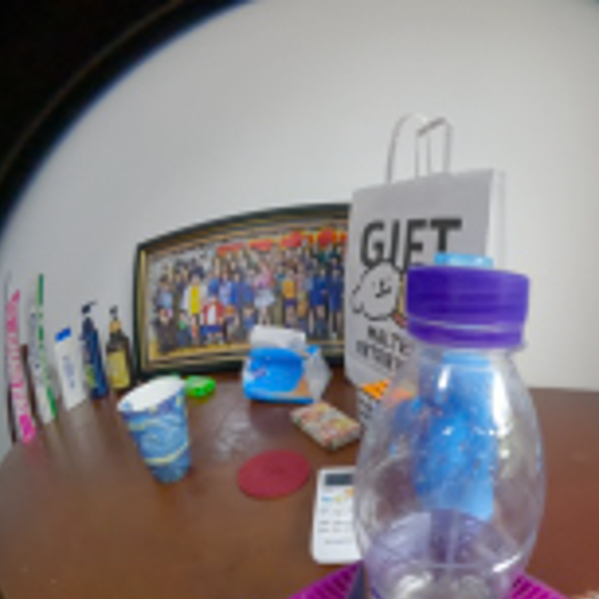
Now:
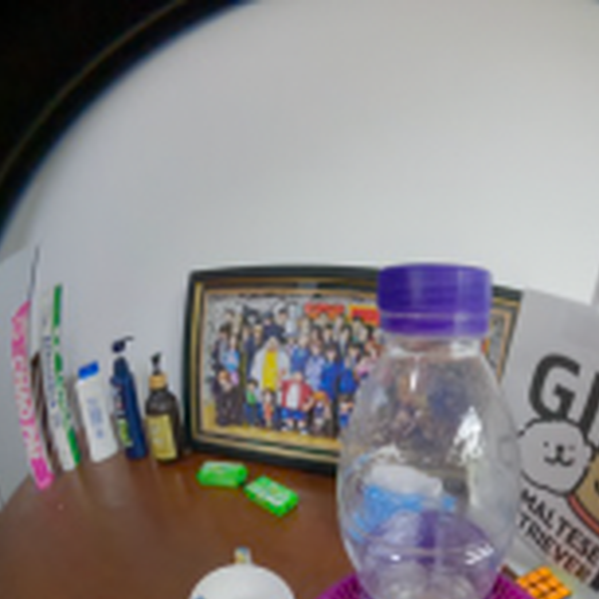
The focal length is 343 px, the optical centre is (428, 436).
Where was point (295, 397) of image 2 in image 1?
[213, 315]
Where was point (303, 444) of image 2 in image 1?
[221, 351]
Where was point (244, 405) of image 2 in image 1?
[178, 332]
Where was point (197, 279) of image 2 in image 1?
[142, 248]
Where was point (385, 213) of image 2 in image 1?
[270, 174]
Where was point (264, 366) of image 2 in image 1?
[190, 297]
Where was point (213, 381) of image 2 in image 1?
[155, 321]
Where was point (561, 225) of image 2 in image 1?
[404, 152]
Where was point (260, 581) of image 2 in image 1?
[166, 387]
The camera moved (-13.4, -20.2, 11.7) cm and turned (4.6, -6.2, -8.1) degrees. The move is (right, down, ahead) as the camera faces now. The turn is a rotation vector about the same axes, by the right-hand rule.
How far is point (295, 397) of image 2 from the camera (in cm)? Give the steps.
Same point in image 1: (213, 315)
Lens distortion: too large to triangulate
Estimated depth ≈ 54.1 cm
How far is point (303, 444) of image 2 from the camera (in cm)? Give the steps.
Same point in image 1: (221, 351)
Lens distortion: too large to triangulate
Estimated depth ≈ 56.7 cm
